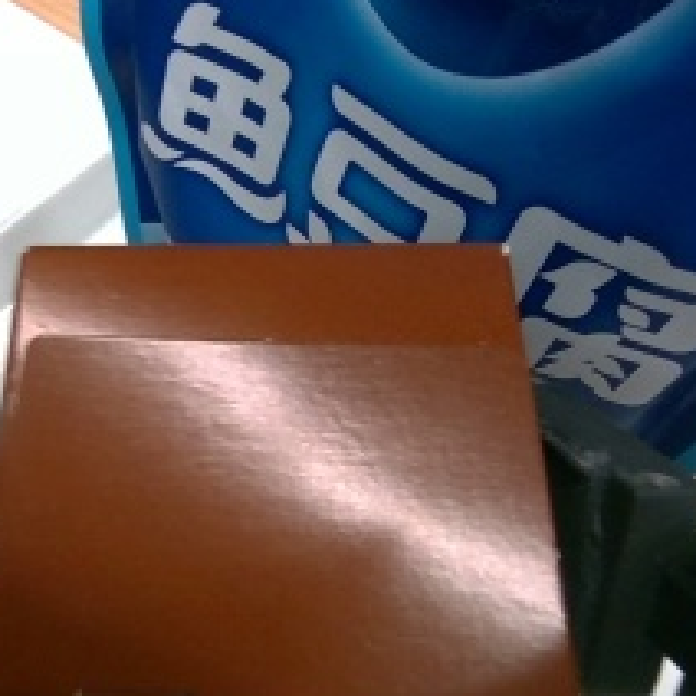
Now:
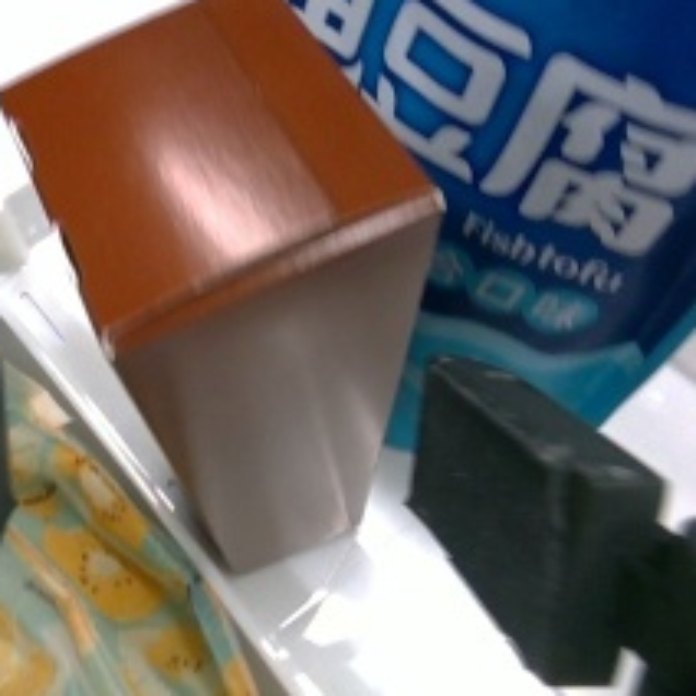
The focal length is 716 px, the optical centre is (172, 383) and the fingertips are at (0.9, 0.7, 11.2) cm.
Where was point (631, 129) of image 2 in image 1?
[631, 290]
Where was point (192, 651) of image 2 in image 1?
out of view
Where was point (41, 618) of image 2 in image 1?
out of view
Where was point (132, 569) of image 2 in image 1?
out of view
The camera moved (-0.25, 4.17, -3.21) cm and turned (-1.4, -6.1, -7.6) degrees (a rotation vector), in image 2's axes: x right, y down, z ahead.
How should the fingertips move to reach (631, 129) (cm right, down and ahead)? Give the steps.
Same point in image 1: (631, 290)
Lens distortion: small
Without the rotation = (631, 290) rotated by (1.4, 6.1, 7.6) degrees = (759, 336)
Disparity in y = 336 − 129 = 207 px
Pixels from centre = 336 − 383 = -47 px
Depth = (focal length × move down − pixels from centre × move ahead) / disparity = (716 × 4.17 − (-47) × (-3.21)) / 207 = (2985.72 − 150.87) / 207 = 2834.85 / 207 = 13.7 cm
Right of the camera = (x − centre x) × depth / focal length = (631 − 172) × 13.7 / 716 = 8.8 cm
Down from the camera = (y − centre y) × depth / focal length = (129 − 383) × 13.7 / 716 = -4.9 cm
Offset = (right, down, depth) − fingertips = (8.8, -4.9, 13.7) − (0.9, 0.7, 11.2) = (7.9, -5.6, 2.5) cm
Would the fingertips close on that exact spot? no
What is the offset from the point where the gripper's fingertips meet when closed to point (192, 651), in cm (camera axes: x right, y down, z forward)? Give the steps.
Same point in image 1: out of view, so can't triangulate
Depth ≈ 22.3 cm
Right of the camera = (x − centre x) × depth / focal length = (192 − 172) × 22.3 / 716 = 0.6 cm
Down from the camera = (y − centre y) × depth / focal length = (651 − 383) × 22.3 / 716 = 8.3 cm
Offset = (right, down, depth) − fingertips = (0.6, 8.3, 22.3) − (0.9, 0.7, 11.2) = (-0.3, 7.6, 11.1) cm
Would the fingertips close on that exact spot? no
